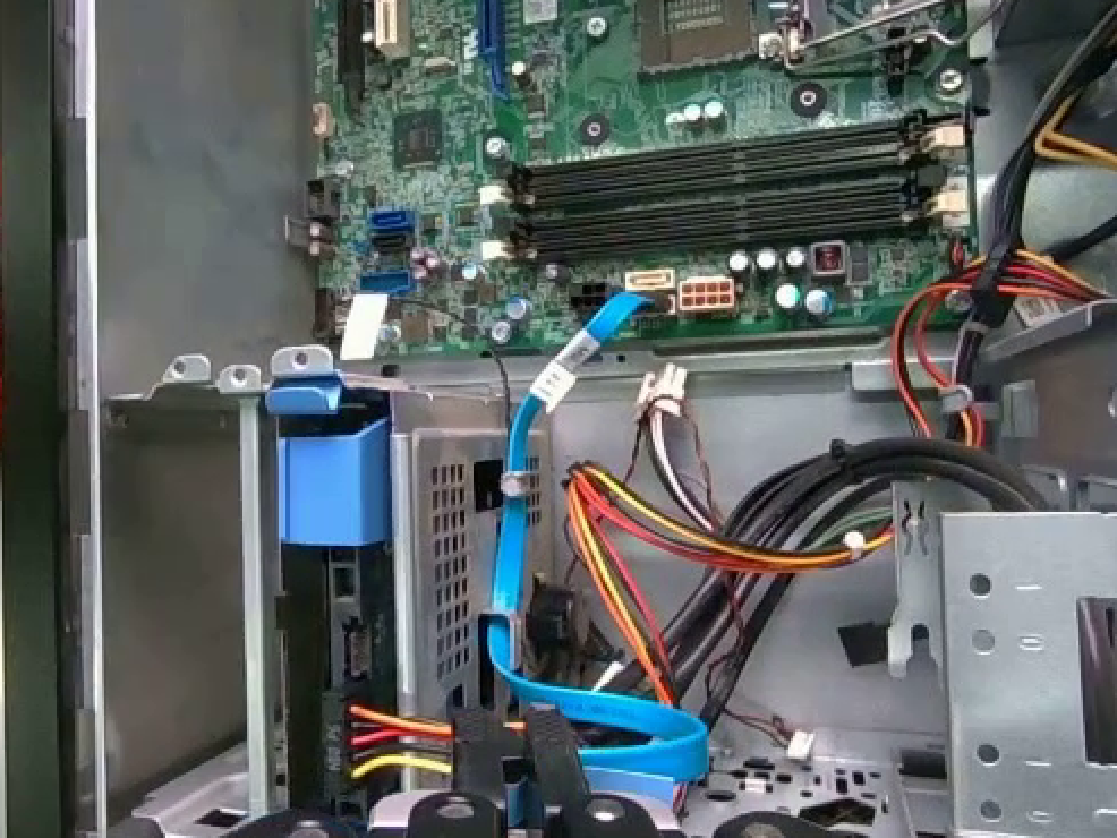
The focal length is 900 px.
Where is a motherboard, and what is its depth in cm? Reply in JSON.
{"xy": [669, 75], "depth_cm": 32.9}
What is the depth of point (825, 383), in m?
0.317
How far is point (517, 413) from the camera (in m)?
0.293
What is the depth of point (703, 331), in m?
0.322
